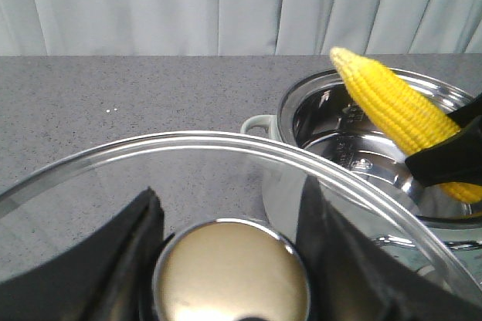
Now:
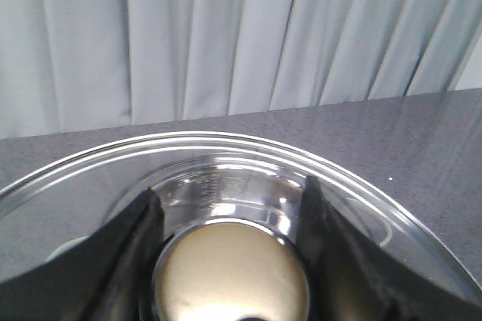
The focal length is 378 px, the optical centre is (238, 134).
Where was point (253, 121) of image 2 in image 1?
[392, 61]
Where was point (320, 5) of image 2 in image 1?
out of view
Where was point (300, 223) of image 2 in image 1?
on the gripper
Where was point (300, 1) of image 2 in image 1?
out of view
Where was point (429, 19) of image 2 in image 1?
out of view
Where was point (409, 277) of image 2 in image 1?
on the gripper
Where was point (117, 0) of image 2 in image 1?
out of view
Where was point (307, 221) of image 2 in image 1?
on the gripper
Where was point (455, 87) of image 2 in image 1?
out of view
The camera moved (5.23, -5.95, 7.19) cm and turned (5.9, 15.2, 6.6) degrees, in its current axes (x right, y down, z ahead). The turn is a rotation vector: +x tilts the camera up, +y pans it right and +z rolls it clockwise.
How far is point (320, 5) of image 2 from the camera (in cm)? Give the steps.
In image 1: out of view, so can't triangulate
Depth by eye ~ 70.4 cm
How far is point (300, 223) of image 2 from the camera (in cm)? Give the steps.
In image 1: it moves with the camera, so can't triangulate
Depth by eye ~ 12.3 cm
